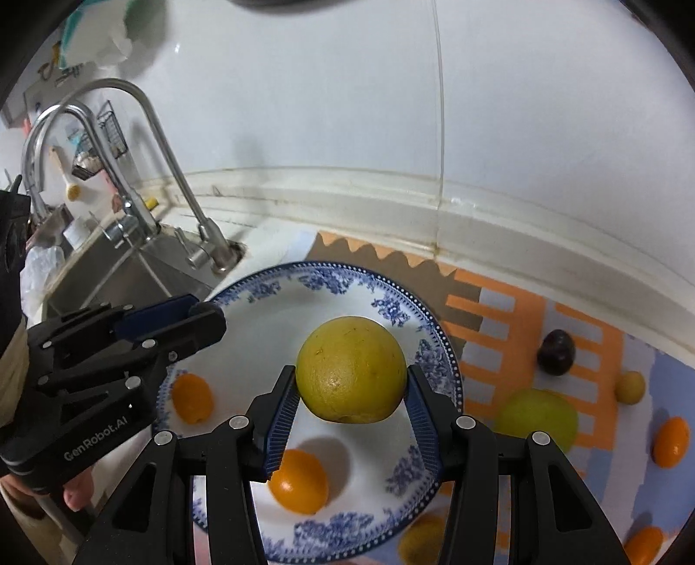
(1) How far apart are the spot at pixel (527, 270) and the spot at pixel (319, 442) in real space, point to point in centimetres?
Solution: 20.5
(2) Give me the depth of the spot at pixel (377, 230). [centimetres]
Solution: 24.7
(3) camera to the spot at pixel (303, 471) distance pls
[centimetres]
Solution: 10.7
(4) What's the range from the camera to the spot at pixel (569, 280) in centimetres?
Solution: 17.0
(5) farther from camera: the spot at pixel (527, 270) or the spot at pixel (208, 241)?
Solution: spot at pixel (208, 241)
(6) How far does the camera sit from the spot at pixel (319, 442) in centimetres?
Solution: 13.9
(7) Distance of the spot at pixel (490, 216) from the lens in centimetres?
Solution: 18.5
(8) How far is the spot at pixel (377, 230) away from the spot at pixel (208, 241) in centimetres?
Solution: 17.9
